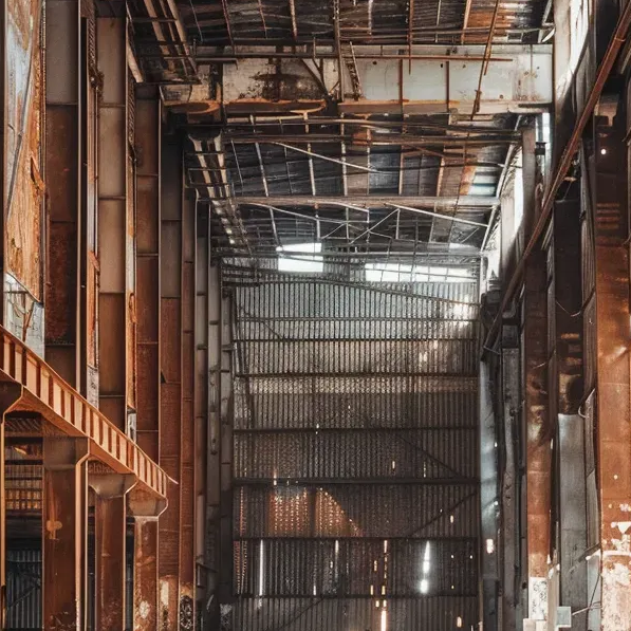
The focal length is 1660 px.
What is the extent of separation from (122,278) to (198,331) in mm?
13291

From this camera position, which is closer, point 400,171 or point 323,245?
point 400,171

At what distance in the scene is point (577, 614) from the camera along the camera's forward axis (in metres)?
30.8

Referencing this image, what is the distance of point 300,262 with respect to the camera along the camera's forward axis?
49.7 m

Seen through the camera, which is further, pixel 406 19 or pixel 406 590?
pixel 406 590

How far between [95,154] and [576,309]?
31.3ft

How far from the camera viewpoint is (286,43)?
33942 mm

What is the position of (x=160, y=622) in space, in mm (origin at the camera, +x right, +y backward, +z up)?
(-3329, -35282, -6559)

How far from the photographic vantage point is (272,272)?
4996cm

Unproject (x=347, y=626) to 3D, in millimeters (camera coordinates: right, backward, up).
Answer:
(918, -47738, -9012)

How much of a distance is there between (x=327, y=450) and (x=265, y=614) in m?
5.14

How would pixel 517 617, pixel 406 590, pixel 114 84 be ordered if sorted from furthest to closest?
pixel 406 590, pixel 517 617, pixel 114 84

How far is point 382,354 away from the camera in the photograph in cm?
4973

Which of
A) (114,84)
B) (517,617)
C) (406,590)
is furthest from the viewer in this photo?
(406,590)

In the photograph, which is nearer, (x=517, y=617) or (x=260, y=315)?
(x=517, y=617)

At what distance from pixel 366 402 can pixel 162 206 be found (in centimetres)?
1388

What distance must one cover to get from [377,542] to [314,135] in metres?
15.7

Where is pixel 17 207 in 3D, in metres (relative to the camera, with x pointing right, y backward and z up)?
(-4.07, -22.80, 1.47)

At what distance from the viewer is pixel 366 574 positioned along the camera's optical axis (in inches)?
1892

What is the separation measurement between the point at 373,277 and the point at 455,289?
2.50 metres

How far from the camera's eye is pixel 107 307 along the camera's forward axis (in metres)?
30.4

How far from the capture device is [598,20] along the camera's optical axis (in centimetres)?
2711

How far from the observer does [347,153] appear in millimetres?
40196
